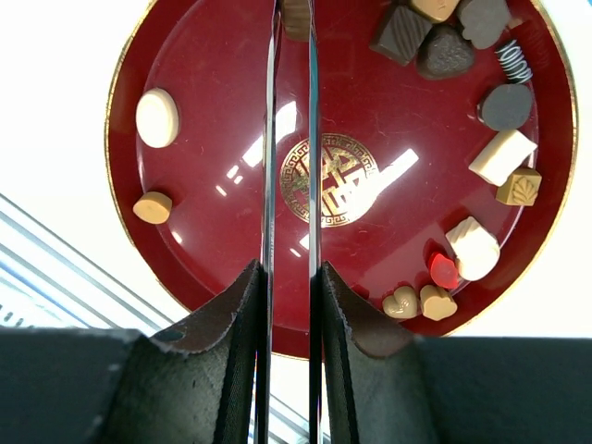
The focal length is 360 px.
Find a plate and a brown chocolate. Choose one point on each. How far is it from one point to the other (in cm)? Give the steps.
Plate: at (401, 129), depth ≈ 23.8 cm
Brown chocolate: at (403, 30), depth ≈ 20.1 cm
Difference across the image ≈ 4.7 cm
Depth difference = 23.8 − 20.1 = 3.7 cm
Straight-line distance = √(difference across the image² + depth difference²) = √(4.7² + 3.7²) = 6.0 cm
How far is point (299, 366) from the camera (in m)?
0.34
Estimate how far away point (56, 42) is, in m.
0.23
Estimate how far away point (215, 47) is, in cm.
22.5
